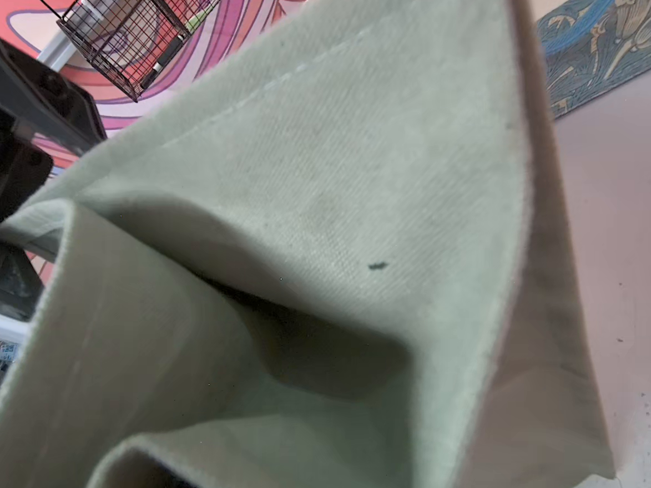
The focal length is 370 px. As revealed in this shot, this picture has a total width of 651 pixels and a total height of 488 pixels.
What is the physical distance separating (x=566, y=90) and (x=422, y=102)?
43.6 centimetres

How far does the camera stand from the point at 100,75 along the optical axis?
0.603 metres

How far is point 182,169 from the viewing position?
79mm

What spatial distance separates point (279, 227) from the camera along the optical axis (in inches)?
3.20

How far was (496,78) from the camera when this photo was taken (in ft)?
0.179

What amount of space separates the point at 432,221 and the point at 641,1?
0.450 metres

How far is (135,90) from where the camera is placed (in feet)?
1.964

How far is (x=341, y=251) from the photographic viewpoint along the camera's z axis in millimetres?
78

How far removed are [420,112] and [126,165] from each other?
0.064 metres

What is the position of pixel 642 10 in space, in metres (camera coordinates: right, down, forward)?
(0.298, -0.205, 0.360)

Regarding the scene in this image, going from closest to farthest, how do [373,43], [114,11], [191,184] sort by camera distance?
[373,43] → [191,184] → [114,11]

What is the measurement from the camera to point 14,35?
1.770ft

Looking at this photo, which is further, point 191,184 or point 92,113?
point 92,113

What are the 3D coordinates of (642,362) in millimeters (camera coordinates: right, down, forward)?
(226, 79, 272)

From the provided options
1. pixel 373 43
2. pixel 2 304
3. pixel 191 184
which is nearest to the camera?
pixel 373 43

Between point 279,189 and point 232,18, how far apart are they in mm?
698

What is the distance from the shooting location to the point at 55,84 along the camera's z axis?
15.8 centimetres

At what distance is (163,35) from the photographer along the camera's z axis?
58.3 cm

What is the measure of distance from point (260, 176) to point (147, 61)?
0.635 m

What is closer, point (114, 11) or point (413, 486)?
point (413, 486)

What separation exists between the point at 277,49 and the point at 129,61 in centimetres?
64.0

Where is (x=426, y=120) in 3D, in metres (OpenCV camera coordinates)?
(0.016, -0.019, 0.062)

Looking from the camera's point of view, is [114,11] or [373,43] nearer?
[373,43]
